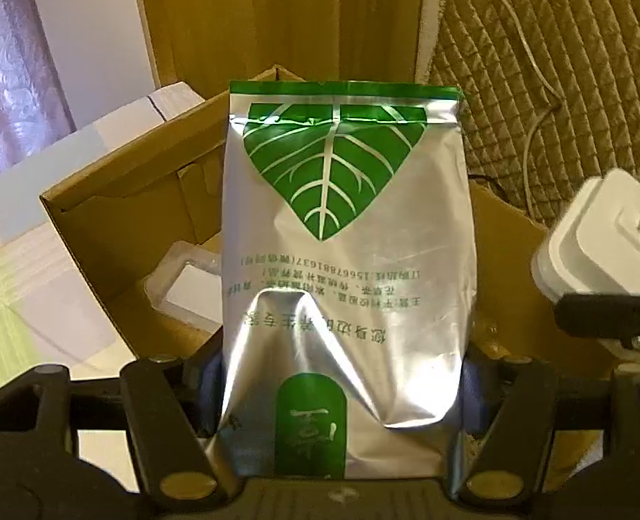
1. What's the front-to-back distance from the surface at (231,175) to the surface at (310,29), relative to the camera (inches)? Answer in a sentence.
Seen from the camera, the surface at (310,29) lies further off than the surface at (231,175) by about 22.2 in.
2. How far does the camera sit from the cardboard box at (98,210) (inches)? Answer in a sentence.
Seen from the camera, the cardboard box at (98,210) lies at a depth of 13.8 in.
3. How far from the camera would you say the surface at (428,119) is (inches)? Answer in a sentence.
In camera coordinates, the surface at (428,119) has a depth of 6.2 in.
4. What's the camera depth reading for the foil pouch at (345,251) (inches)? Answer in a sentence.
The camera depth at the foil pouch at (345,251) is 5.3 in.
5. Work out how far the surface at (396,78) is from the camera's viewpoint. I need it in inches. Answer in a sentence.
The surface at (396,78) appears at a camera distance of 36.4 in.
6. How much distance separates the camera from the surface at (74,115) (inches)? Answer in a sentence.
The surface at (74,115) lies at roughly 52.2 in from the camera.
